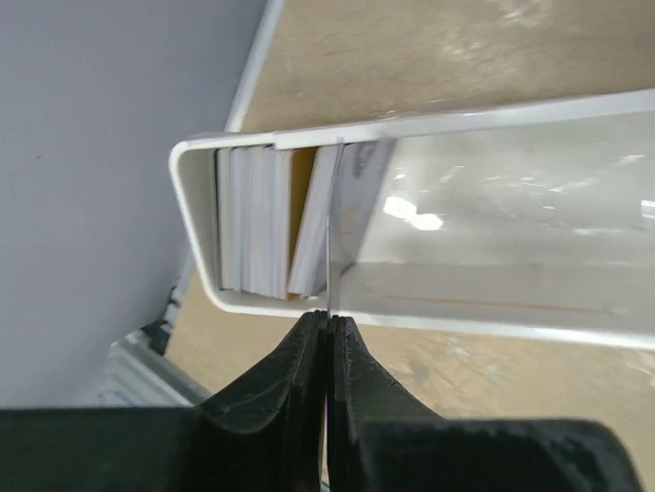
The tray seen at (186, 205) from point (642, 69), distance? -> Roughly 22.6 centimeters.
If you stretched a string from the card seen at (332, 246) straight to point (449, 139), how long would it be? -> About 8.2 centimeters, straight-line.
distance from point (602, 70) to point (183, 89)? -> It's about 23.8 centimeters.
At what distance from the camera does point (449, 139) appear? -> 22.6 centimeters, roughly.
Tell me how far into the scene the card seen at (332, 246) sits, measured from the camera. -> It's about 22.5 centimeters away.
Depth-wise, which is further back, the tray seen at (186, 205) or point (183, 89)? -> That would be point (183, 89).
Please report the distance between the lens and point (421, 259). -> Estimated at 25.8 centimeters.
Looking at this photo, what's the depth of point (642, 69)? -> Roughly 18.1 centimeters.
